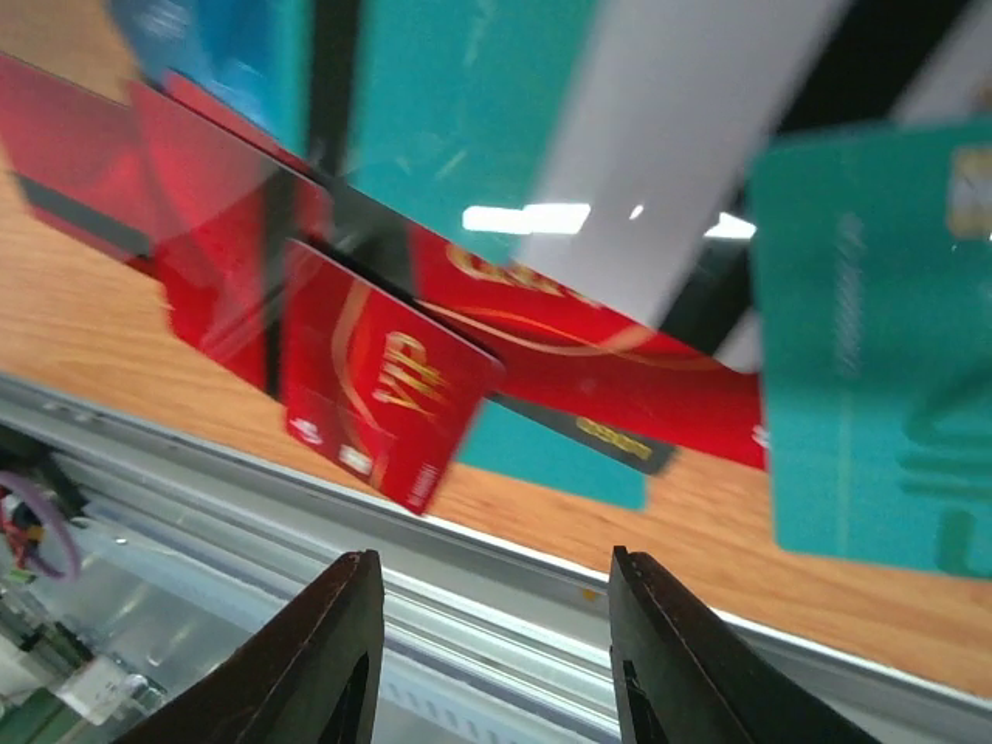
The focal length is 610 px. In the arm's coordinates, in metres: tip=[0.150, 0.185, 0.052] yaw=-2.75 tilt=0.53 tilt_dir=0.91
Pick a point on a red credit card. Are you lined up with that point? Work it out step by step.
Red credit card: at (388, 386)
Spot straight below the gripper: (596, 403)
Gap right in the picture ≈ -0.053 m
Gap up in the picture ≈ -0.017 m (as if seen from straight overhead; perspective puts the point's pixel above the landing spot)
Picture right, in the arm's axes = (cos(yaw), sin(yaw)) = (cos(-2.75), sin(-2.75)) = (-0.924, -0.382)
Picture up, in the arm's axes = (-sin(yaw), cos(yaw)) = (0.382, -0.924)
Move = gap right · picture right + gap up · picture up = -0.053 · (-0.924, -0.382) + (-0.017) · (0.382, -0.924) = (0.042, 0.036) m
New position = tip + move = (0.150, 0.185) + (0.042, 0.036) = (0.192, 0.221) m
Distance to move = √(0.042² + 0.036²) = 0.055 m
Lined up (within 0.02 m)? 0.055 ≥ 0.02, so no
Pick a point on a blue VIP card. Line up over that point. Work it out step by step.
Blue VIP card: at (873, 217)
Spot straight below the gripper: (596, 403)
Gap right in the picture ≈ 0.034 m
Gap up in the picture ≈ 0.049 m
Picture right, in the arm's axes = (cos(yaw), sin(yaw)) = (cos(-2.75), sin(-2.75)) = (-0.924, -0.382)
Picture up, in the arm's axes = (-sin(yaw), cos(yaw)) = (0.382, -0.924)
Move = gap right · picture right + gap up · picture up = 0.034 · (-0.924, -0.382) + 0.049 · (0.382, -0.924) = (-0.013, -0.058) m
New position = tip + move = (0.150, 0.185) + (-0.013, -0.058) = (0.137, 0.127) m
Distance to move = √((-0.013)² + (-0.058)²) = 0.059 m
Lined up already (within 0.02 m)? 0.059 ≥ 0.02, so no
